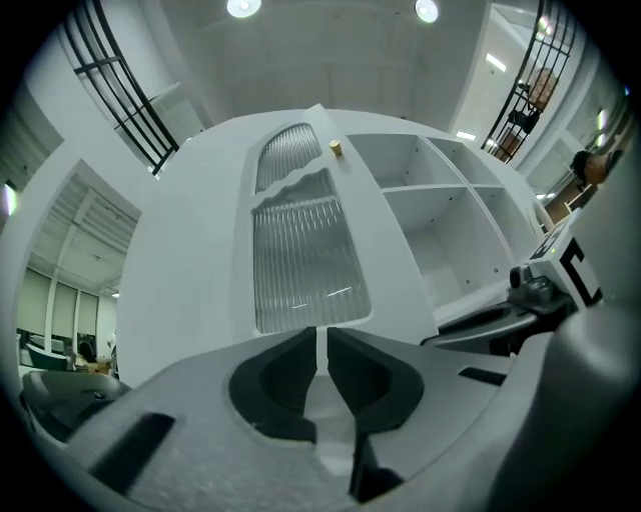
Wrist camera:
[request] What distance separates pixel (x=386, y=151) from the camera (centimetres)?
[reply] 54.1 centimetres
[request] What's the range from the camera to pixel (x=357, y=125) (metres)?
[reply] 0.959 metres
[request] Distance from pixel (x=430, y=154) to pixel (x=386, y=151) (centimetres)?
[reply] 18.1 centimetres
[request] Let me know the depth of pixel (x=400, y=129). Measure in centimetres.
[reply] 93.0 centimetres
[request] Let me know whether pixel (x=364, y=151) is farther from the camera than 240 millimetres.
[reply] yes
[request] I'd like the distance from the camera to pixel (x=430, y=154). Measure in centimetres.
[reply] 44.9 centimetres
